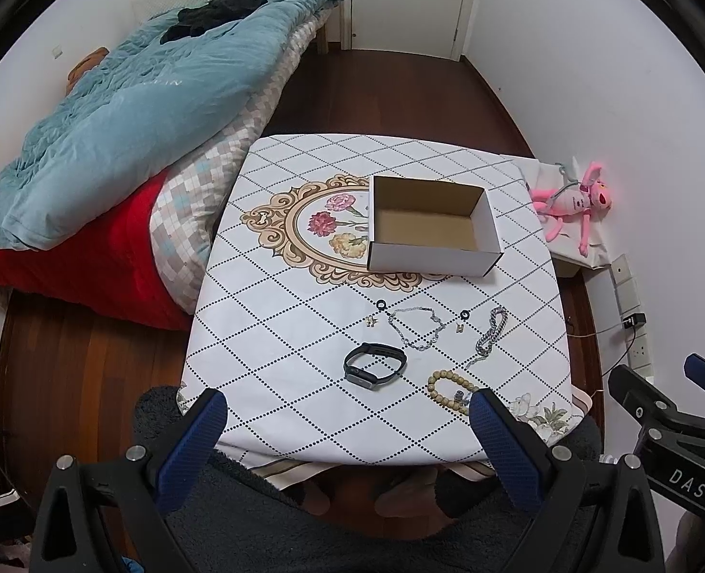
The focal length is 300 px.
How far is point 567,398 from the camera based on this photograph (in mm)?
329

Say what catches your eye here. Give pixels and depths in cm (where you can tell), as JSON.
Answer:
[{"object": "white cardboard box", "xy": [433, 262], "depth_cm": 38.1}, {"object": "black band", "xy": [374, 364]}, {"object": "wooden bead bracelet", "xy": [451, 388]}, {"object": "thin silver chain", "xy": [416, 325]}, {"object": "table", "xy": [295, 314], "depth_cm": 38.2}, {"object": "blue quilt", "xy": [127, 107]}]

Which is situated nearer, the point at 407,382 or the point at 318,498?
the point at 407,382

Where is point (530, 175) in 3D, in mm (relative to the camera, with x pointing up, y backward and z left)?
(405, -862, -634)

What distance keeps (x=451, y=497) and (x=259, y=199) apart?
0.634 meters

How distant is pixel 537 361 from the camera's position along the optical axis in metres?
0.358

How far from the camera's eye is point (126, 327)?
793 mm

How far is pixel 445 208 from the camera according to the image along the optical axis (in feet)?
1.470

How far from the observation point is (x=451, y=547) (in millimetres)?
224

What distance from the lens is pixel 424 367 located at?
355 millimetres

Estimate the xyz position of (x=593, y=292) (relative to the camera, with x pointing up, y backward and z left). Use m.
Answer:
(-0.004, -0.770, -0.838)

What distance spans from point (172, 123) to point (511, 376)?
684 millimetres

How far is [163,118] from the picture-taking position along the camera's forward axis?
38.3 centimetres

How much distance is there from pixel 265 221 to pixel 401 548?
0.491 metres

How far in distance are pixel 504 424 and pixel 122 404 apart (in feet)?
3.462

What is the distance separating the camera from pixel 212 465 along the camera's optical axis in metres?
0.278

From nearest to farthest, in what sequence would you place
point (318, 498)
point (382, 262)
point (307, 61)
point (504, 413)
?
point (504, 413) < point (382, 262) < point (318, 498) < point (307, 61)

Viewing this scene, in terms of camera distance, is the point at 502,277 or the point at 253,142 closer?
the point at 502,277
